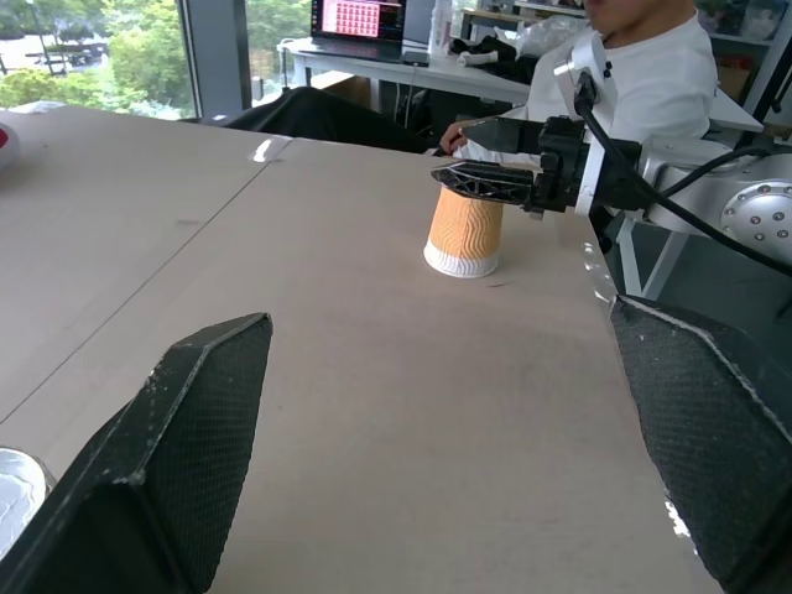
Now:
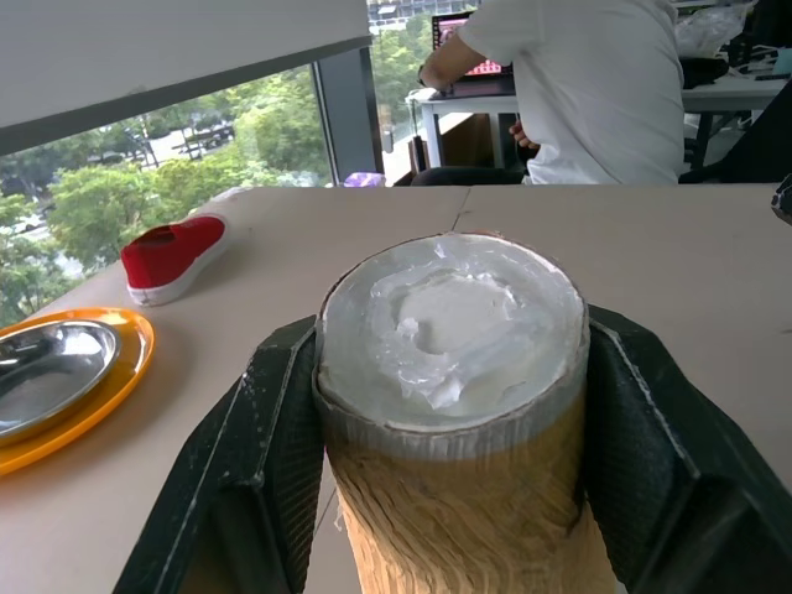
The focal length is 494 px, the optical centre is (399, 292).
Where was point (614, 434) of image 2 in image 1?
on the gripper
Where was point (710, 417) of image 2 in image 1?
on the gripper
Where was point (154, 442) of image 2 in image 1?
out of view
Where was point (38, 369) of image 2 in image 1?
out of view
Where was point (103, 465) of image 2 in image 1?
out of view
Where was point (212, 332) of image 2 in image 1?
out of view
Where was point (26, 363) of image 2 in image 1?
out of view
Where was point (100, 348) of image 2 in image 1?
out of view
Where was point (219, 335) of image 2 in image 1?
out of view
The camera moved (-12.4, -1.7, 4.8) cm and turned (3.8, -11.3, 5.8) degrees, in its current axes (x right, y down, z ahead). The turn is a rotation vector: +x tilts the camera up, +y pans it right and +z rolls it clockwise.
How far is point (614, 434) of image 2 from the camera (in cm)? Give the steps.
Same point in image 1: it moves with the camera, so can't triangulate
Depth by eye ≈ 7.0 cm
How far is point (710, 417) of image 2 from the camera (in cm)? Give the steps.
Same point in image 1: it moves with the camera, so can't triangulate
Depth by eye ≈ 6.1 cm
